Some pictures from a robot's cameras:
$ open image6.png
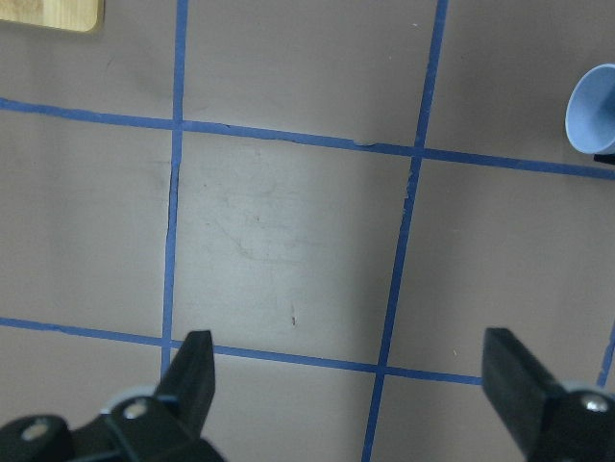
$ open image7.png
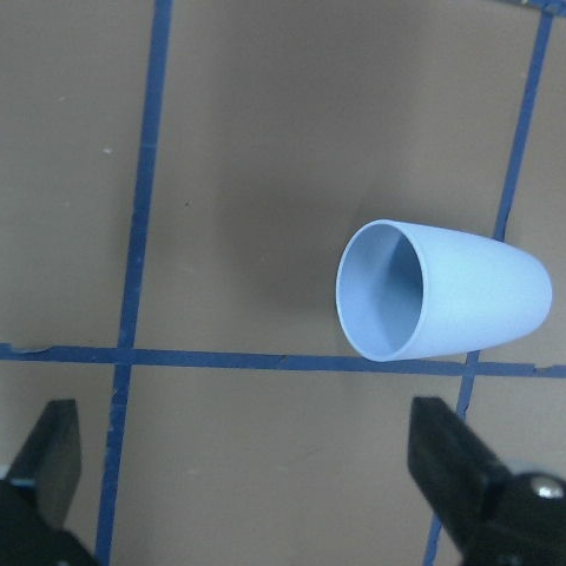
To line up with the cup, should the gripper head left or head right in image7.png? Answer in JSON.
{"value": "right"}
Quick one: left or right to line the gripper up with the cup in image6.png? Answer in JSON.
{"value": "right"}
